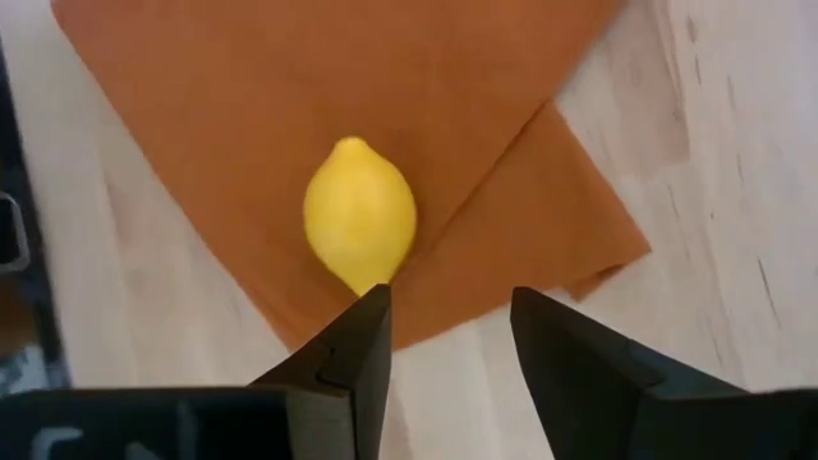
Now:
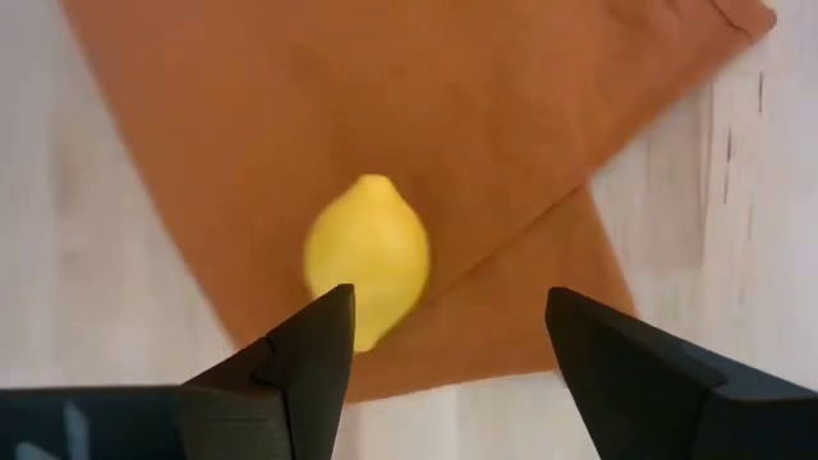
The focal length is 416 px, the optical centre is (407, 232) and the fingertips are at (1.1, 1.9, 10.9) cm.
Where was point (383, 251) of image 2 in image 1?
[370, 206]
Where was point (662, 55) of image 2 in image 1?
out of view
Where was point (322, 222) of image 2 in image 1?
[312, 192]
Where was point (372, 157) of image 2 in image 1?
[347, 124]
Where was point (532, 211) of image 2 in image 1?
[502, 142]
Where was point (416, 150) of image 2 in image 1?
[383, 108]
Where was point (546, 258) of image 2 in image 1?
[525, 183]
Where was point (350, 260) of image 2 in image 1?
[343, 220]
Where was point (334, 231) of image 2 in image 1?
[323, 197]
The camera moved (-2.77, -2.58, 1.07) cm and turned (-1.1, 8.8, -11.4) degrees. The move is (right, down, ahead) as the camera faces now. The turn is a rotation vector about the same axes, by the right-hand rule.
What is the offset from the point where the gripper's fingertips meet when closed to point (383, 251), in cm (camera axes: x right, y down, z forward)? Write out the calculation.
In image 1: (370, 206)
Lens distortion: small
Corrected for the turn = (370, 206) rotated by (1.1, -8.8, 11.4) degrees = (311, 184)
Shift in x = 311 - 383 = -72 px
Pixels from centre = 311 - 407 = -96 px
Depth = (focal length * move right - pixels from centre * move ahead) / shift = (416 * (-2.77) - (-96) * 1.07) / (-72) = (-1152.32 - (-102.72)) / (-72) = -1049.6 / (-72) = 14.6 cm
Right of the camera = (x - centre x) * depth / focal length = (383 - 407) * 14.6 / 416 = -0.8 cm
Down from the camera = (y - centre y) * depth / focal length = (251 - 232) * 14.6 / 416 = 0.7 cm
From the fingertips = (right, down, depth) - fingertips = (-0.8, 0.7, 14.6) - (1.1, 1.9, 10.9) = (-1.9, -1.2, 3.7) cm
Between the fingers? no
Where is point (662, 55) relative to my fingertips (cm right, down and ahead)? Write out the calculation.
In image 1: out of view, so can't triangulate
Depth by eye: about 15.2 cm
Right of the camera: about 9.4 cm
Down from the camera: about -6.6 cm
From the fingertips = (right, down, depth) - fingertips = (9.4, -6.6, 15.2) - (1.1, 1.9, 10.9) = (8.3, -8.5, 4.3) cm
Between the fingers? no
